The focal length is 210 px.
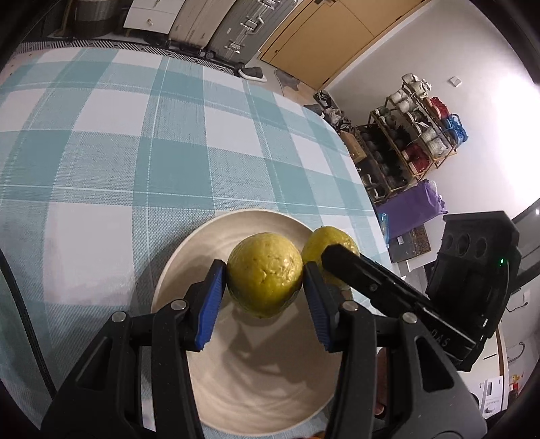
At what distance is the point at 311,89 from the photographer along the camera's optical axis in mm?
2054

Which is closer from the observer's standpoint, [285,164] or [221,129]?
[221,129]

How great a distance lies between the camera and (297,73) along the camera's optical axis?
1.90 meters

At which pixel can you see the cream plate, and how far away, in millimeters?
(188, 257), 134 millimeters

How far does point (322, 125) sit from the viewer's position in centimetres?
43.6

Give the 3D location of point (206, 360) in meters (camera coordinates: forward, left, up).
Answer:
(0.117, 0.042, -0.107)

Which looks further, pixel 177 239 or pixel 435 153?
pixel 435 153

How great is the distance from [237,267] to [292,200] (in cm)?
15.6

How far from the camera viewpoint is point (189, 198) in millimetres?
174

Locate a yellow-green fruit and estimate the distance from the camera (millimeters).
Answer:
(264, 274), 104 millimeters

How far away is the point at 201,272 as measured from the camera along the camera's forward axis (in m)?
0.14

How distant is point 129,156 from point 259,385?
0.23 meters

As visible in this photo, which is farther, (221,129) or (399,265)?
(399,265)

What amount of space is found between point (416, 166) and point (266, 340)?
1576mm

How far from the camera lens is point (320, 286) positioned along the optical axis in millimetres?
89

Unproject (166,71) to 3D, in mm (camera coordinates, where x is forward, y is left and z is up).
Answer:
(223, 141, 201)

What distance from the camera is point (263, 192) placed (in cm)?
22.9

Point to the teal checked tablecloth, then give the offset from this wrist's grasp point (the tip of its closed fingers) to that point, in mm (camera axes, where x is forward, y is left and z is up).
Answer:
(134, 135), offset (32, 125, 108)

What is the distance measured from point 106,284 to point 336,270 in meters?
0.16

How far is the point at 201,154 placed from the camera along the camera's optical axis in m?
0.20
